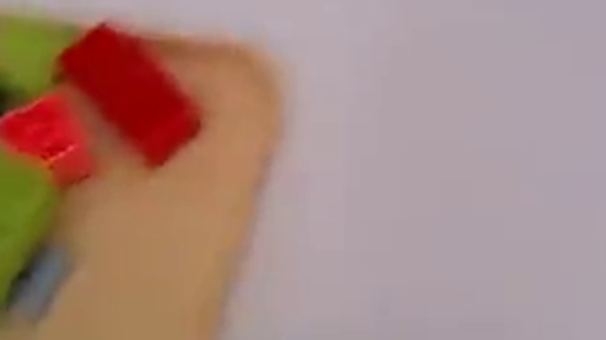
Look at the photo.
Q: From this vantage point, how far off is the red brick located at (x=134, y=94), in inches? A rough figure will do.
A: 13 inches
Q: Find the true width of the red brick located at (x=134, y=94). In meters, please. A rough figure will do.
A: 0.03 meters
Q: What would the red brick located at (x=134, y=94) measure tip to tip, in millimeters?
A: 66 millimeters
